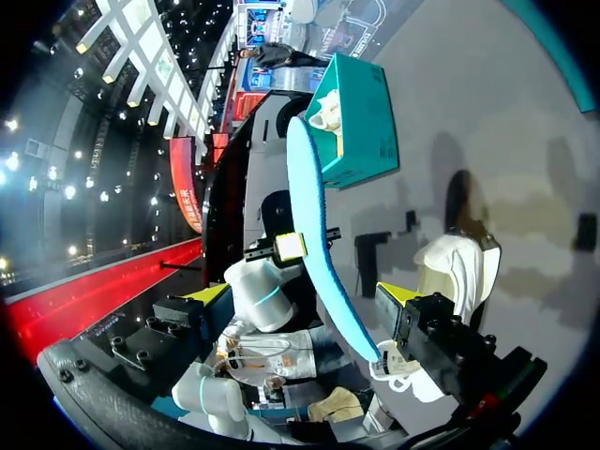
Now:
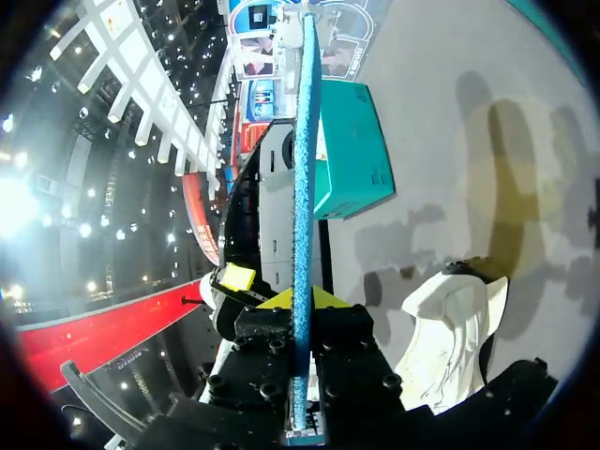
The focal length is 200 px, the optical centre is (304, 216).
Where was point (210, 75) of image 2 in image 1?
[210, 41]
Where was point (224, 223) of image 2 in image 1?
[210, 189]
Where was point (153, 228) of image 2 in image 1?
[136, 190]
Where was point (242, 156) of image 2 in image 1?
[233, 123]
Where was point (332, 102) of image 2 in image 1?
[350, 78]
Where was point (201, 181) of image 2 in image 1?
[188, 146]
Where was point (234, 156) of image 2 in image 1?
[225, 123]
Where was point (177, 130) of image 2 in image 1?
[170, 93]
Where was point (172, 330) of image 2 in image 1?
[148, 295]
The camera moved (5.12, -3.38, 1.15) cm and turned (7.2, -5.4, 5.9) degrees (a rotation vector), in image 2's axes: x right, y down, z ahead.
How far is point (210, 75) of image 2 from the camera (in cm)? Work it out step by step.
Match in image 1: (210, 41)
Lens distortion: too large to triangulate
Estimated depth ≈ 596.5 cm
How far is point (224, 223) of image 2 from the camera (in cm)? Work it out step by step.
Match in image 1: (210, 189)
Lens distortion: too large to triangulate
Estimated depth ≈ 255.7 cm
